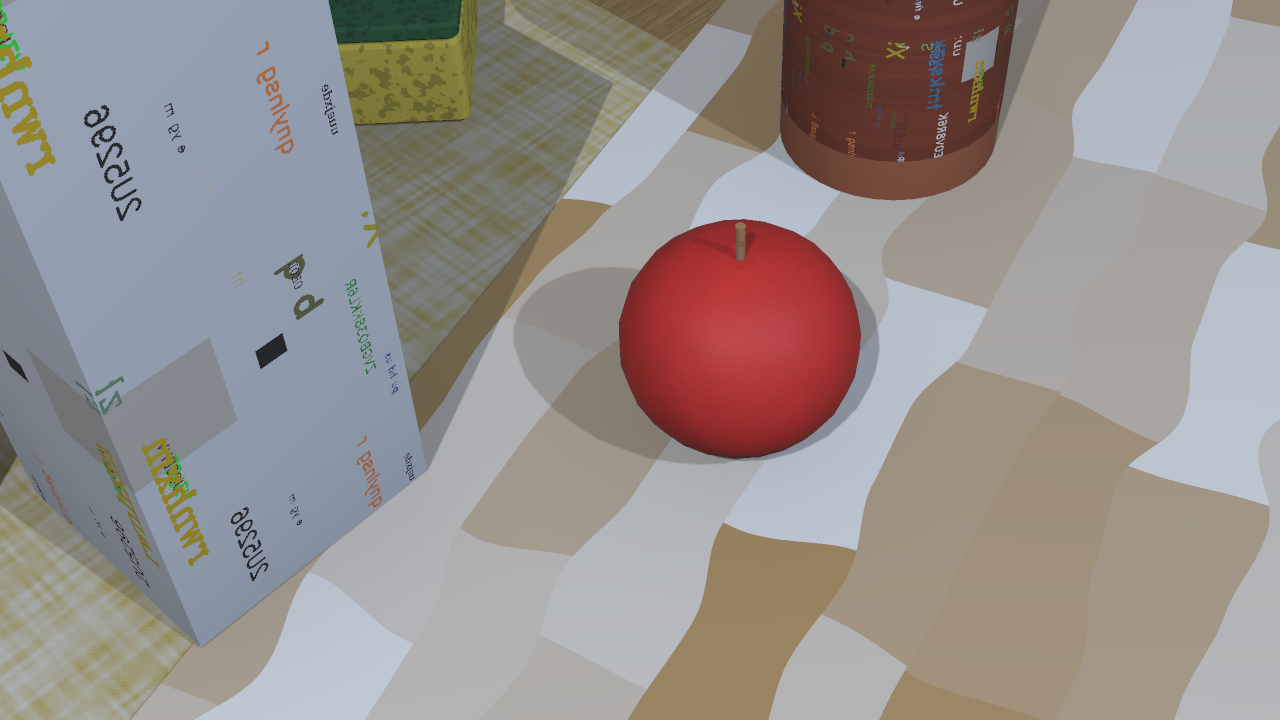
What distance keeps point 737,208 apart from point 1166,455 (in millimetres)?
145

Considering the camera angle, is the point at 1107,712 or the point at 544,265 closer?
the point at 1107,712

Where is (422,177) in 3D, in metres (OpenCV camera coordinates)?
(-0.068, -0.057, 0.496)

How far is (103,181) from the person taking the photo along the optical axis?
290 mm

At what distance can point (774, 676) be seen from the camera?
0.369m

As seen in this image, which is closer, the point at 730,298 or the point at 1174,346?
the point at 730,298

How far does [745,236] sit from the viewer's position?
1.240ft

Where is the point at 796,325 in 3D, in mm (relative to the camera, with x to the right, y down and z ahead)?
(37, -8, 376)

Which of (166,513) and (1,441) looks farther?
(1,441)

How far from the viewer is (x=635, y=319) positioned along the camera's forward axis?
38.9cm

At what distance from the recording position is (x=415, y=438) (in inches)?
15.86

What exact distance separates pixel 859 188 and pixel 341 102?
199mm

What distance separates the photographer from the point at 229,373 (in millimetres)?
340

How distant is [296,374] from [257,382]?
11 millimetres

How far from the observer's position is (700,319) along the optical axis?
0.376 m

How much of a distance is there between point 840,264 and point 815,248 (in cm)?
6.7

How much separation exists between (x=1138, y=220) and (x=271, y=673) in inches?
10.89

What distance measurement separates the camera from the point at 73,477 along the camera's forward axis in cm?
37.0

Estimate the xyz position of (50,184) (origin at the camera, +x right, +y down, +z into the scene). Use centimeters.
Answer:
(-10.4, -3.1, 28.1)

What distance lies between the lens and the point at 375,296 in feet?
1.193

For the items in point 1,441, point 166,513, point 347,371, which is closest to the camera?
point 166,513

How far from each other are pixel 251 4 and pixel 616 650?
169mm

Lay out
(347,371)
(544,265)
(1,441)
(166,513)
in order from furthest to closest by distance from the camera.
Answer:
1. (544,265)
2. (1,441)
3. (347,371)
4. (166,513)
